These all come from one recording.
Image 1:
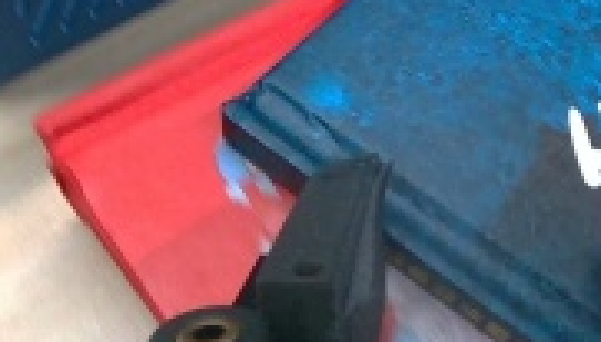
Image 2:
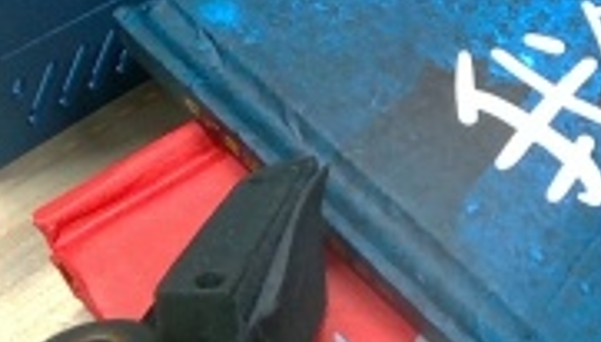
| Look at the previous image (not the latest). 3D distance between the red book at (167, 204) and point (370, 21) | 4.2 cm |
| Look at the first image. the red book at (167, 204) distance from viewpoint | 11.6 cm |
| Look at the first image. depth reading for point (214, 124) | 11.9 cm |
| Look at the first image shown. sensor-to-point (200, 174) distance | 11.8 cm |
